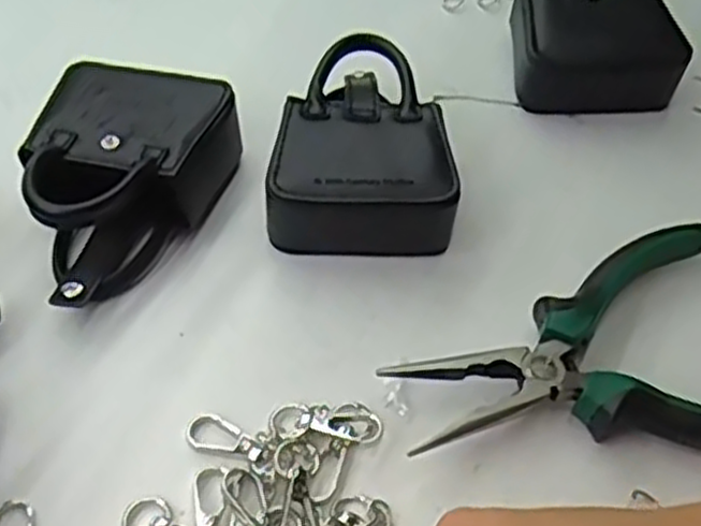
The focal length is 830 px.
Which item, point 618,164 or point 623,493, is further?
point 618,164

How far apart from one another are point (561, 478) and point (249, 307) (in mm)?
133

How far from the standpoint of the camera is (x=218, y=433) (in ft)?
0.957

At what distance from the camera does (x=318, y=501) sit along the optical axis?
279 mm

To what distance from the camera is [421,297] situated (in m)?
0.338

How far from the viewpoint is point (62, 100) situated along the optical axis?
0.348 m

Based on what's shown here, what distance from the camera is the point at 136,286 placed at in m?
0.337

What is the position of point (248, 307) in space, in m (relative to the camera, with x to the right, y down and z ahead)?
(-0.040, 0.018, 0.330)

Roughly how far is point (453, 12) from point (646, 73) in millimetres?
112

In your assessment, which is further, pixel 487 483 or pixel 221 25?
pixel 221 25

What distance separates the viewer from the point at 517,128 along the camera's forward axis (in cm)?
40.1

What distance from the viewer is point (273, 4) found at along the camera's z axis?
56.4 centimetres

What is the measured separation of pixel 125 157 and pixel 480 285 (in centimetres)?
15.1

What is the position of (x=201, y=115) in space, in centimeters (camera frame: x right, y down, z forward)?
(-6.0, -6.0, 33.7)

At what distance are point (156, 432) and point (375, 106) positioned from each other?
0.161 metres

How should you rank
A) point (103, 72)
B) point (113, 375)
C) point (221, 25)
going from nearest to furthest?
1. point (113, 375)
2. point (103, 72)
3. point (221, 25)

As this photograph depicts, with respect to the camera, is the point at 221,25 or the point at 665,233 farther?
the point at 221,25

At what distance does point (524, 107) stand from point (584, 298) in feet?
0.426

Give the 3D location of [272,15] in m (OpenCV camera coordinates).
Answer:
(-0.054, -0.169, 0.569)

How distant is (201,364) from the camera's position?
314 mm

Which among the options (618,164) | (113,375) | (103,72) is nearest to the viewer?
(113,375)

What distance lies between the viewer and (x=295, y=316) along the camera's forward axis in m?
0.330

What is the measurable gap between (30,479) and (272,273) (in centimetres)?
11.9
